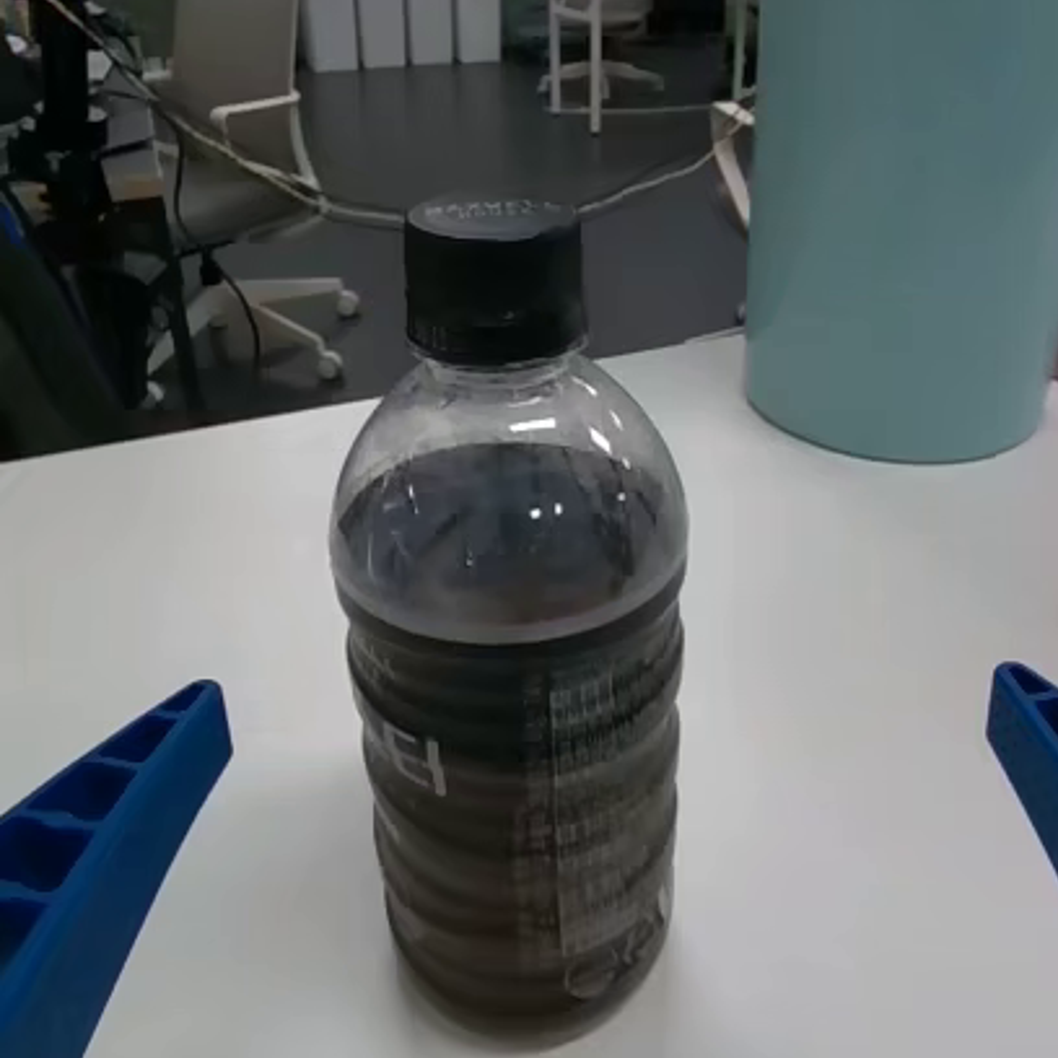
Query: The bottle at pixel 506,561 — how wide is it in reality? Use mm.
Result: 60 mm
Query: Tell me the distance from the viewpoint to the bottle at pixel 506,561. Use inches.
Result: 6.6 in
